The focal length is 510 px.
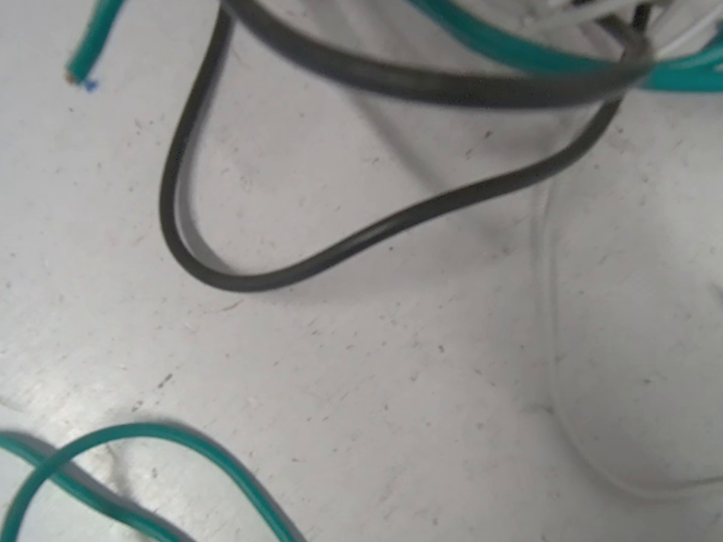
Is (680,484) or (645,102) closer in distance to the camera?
(680,484)

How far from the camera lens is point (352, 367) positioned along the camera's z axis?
0.110 metres

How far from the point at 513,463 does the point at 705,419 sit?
42mm

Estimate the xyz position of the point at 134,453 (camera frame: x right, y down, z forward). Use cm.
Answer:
(-4.8, 3.7, 10.1)

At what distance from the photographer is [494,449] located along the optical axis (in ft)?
0.349

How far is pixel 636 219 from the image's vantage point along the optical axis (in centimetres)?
12.3

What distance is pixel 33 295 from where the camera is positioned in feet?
0.363

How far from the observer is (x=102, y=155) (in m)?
0.121

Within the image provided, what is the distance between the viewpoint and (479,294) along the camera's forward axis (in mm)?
117

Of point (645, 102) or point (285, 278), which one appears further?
point (645, 102)

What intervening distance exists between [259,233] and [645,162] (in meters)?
0.091

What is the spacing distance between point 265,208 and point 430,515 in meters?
0.073

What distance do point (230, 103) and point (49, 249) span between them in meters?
0.052

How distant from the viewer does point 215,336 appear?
111 millimetres

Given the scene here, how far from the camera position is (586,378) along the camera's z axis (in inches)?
4.40

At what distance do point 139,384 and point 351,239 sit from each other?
0.055m

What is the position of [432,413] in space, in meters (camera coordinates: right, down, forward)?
(0.015, 0.030, 0.108)

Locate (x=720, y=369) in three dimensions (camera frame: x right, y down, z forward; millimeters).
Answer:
(77, 21, 113)

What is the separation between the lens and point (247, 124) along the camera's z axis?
0.124 metres

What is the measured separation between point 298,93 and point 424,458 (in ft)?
0.273

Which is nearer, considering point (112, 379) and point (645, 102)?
point (112, 379)
